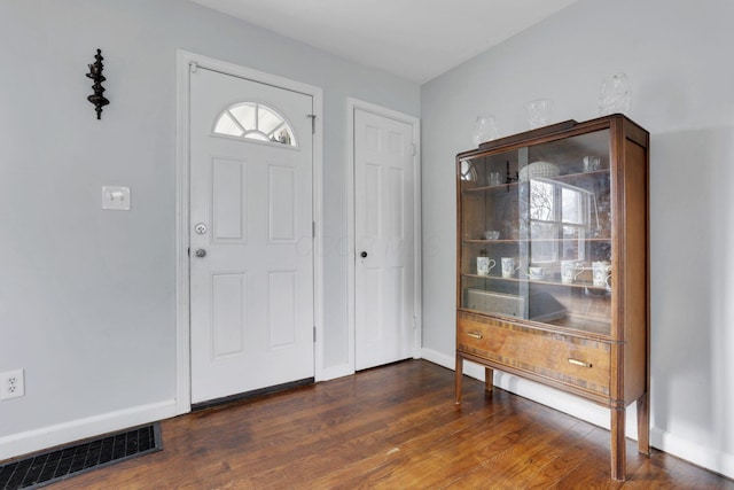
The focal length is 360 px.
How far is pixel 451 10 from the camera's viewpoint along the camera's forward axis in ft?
7.16

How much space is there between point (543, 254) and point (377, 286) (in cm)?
132

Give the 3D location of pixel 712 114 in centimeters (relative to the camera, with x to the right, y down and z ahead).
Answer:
(156, -59, 161)

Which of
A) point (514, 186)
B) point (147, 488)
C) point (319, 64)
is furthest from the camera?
point (319, 64)

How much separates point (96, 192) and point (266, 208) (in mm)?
904

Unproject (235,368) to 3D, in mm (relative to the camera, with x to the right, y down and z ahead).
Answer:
(-842, 794, 2283)

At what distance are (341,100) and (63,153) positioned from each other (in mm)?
1729

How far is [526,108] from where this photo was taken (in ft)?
7.03

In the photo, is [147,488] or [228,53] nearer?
[147,488]

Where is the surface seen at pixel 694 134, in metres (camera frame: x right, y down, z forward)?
(1.52, -0.51, 1.66)

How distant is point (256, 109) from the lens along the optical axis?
236 centimetres

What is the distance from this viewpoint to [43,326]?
1.76 m

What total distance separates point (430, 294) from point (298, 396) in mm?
1348

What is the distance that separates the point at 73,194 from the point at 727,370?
321 centimetres

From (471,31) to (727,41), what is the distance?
1.32 meters

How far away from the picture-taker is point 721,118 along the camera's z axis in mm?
1581

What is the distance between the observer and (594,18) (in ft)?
6.58

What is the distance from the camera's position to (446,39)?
2482 millimetres

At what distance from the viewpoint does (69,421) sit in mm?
1812

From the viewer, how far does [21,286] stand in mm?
1712

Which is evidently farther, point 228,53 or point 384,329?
point 384,329

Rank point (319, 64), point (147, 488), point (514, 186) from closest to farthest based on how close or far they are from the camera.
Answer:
point (147, 488), point (514, 186), point (319, 64)

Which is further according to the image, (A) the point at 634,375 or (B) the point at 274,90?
(B) the point at 274,90
